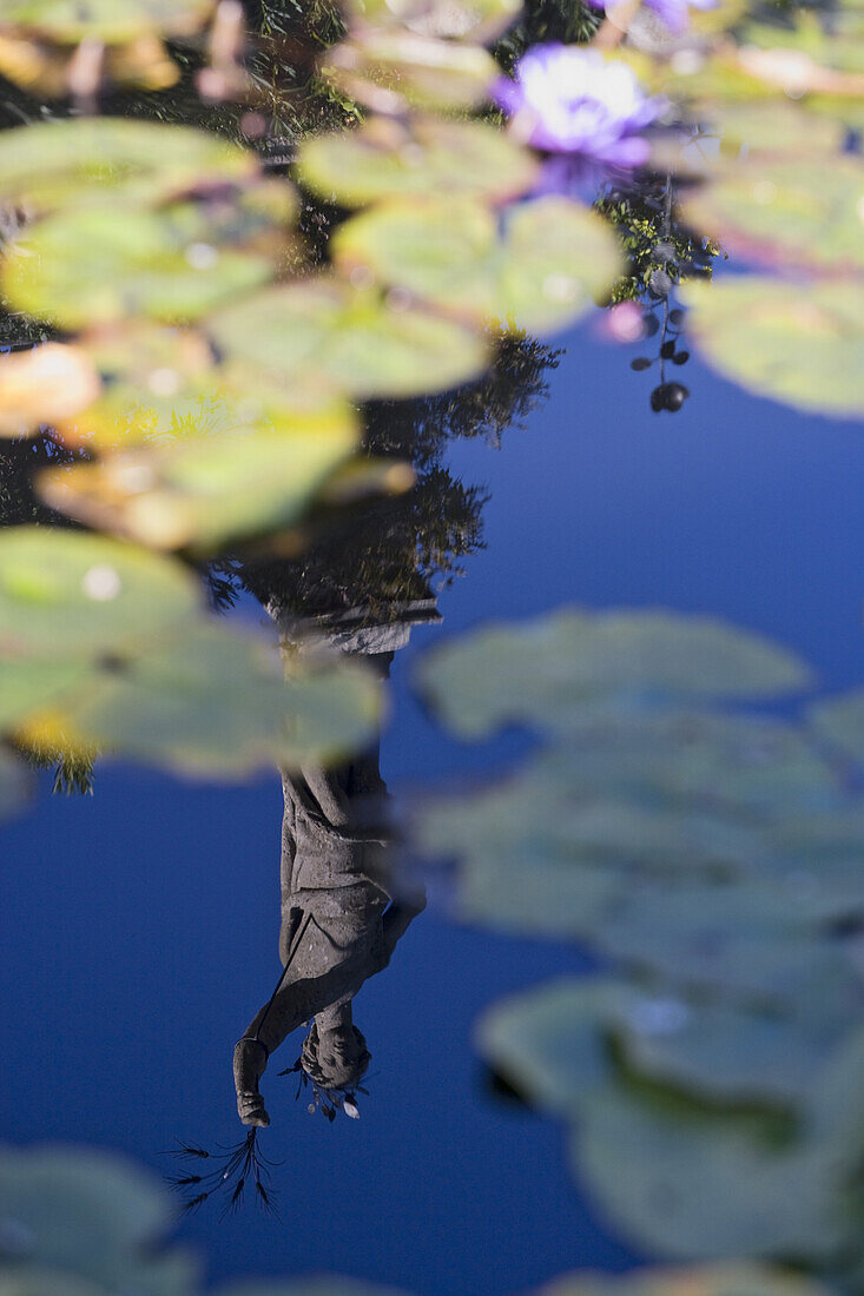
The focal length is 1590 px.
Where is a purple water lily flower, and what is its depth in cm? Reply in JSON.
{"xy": [579, 105], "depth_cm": 136.0}
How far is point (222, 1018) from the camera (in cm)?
78.3
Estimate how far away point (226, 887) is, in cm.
82.5
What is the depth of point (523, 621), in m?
0.910
